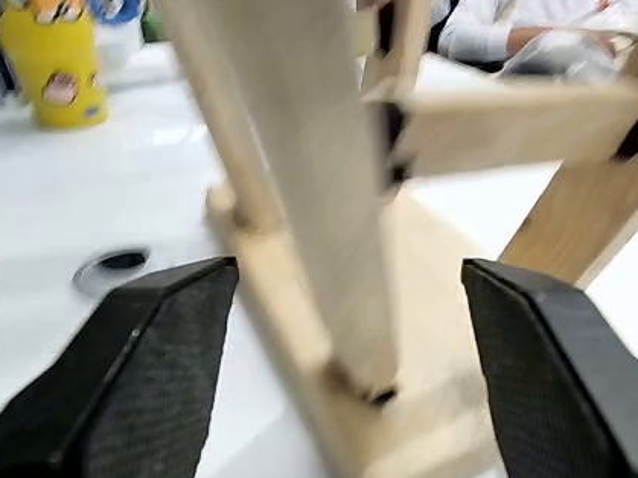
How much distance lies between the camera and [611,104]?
0.380ft

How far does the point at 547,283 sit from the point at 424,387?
0.123 meters

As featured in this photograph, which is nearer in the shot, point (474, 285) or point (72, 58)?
point (474, 285)

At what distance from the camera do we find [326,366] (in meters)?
0.190

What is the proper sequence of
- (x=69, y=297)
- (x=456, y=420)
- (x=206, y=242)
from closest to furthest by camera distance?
(x=456, y=420)
(x=69, y=297)
(x=206, y=242)

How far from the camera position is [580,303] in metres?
0.066

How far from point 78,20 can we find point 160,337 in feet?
1.520

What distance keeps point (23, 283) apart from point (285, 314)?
0.171 metres

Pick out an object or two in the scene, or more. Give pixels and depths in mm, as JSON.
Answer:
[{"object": "seat board", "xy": [411, 452], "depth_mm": 159}]

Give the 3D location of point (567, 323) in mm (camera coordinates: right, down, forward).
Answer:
(34, 12, 62)

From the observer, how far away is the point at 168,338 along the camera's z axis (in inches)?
2.75

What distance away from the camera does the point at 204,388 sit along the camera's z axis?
0.281 feet

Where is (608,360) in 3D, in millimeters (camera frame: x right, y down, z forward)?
(37, 15, 57)

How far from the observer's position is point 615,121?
120mm

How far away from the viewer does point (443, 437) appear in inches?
6.48

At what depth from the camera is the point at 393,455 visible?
0.158 metres

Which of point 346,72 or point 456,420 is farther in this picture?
point 456,420

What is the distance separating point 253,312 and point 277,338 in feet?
0.131
